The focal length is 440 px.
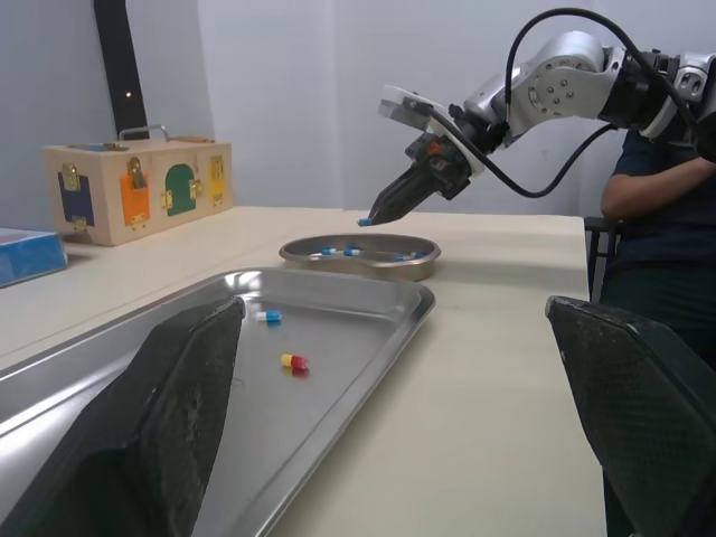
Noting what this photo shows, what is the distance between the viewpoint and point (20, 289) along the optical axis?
1.526 feet

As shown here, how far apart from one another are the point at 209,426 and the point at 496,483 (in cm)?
14.4

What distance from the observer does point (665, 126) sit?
1.127ft

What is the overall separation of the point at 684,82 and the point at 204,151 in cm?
69.3

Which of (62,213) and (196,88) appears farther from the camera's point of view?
(196,88)

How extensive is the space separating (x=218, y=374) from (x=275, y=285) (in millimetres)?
315

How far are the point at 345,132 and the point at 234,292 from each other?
2.033 ft

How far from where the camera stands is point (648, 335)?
7.2cm

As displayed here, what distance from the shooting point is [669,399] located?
0.064 meters

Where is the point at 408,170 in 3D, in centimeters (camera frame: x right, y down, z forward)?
(4.4, -9.2, 41.3)

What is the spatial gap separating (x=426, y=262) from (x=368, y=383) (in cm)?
21.1

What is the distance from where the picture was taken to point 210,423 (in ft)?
0.256

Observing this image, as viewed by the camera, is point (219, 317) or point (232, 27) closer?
point (219, 317)

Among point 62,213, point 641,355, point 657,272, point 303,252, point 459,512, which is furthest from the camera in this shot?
point 657,272

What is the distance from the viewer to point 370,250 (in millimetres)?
511

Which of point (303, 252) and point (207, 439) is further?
point (303, 252)

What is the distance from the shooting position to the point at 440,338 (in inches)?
11.96

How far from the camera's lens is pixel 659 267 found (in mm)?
868

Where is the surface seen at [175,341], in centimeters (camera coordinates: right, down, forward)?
(-3.0, 1.2, 7.1)

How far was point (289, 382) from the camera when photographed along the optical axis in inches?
10.27

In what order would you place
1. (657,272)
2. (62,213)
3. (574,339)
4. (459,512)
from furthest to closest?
(657,272), (62,213), (459,512), (574,339)

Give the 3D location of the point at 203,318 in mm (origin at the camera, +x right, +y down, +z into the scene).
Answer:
(-28, 9, 80)

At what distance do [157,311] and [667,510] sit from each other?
13.28 inches
